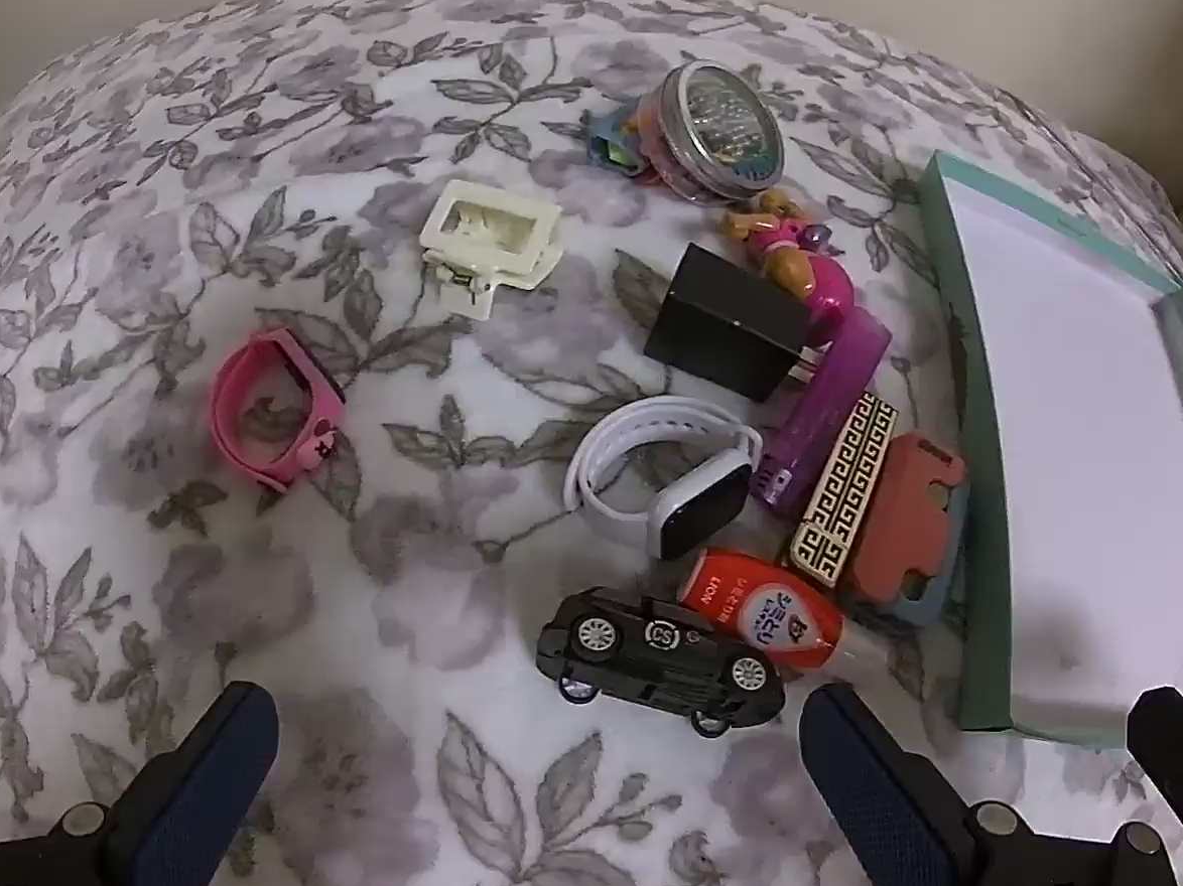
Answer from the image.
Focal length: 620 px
grip width for the black toy car (cm) = 2.9
the black toy car camera distance (cm) = 16.2
